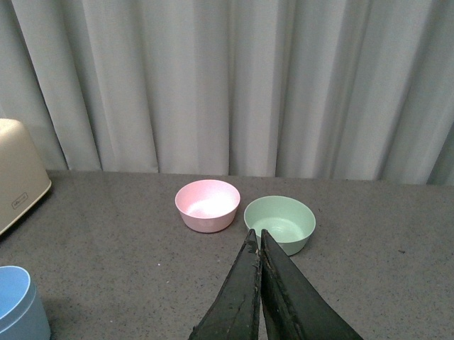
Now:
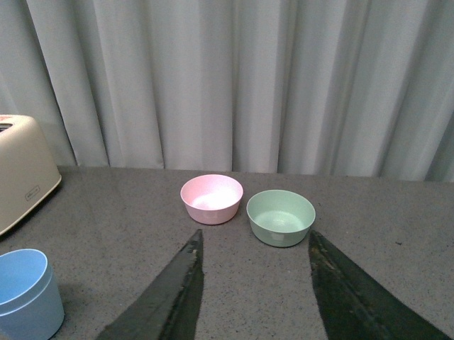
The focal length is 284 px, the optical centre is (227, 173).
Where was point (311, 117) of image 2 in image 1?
[310, 120]
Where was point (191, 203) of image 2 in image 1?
[186, 210]
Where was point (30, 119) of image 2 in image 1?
[18, 123]
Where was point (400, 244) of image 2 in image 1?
[403, 252]
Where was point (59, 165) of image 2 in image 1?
[49, 169]
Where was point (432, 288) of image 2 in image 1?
[438, 301]
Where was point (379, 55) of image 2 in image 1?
[380, 55]
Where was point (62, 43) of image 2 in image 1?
[49, 43]
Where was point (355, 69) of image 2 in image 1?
[356, 70]
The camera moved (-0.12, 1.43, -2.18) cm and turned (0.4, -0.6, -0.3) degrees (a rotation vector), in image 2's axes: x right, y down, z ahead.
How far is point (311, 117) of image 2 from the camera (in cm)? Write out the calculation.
In image 1: (310, 120)
Lens distortion: small
Corrected for the turn = (310, 120) rotated by (-0.4, 0.6, 0.3) degrees = (313, 122)
Disparity in y = 122 - 117 = 5 px, too small to triangulate
Estimated depth ≈ 65.1 cm
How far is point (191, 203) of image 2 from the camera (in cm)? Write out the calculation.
In image 1: (186, 210)
Lens distortion: small
Corrected for the turn = (186, 210) rotated by (-0.4, 0.6, 0.3) degrees = (189, 212)
Disparity in y = 212 - 203 = 9 px, too small to triangulate
Estimated depth ≈ 57.5 cm
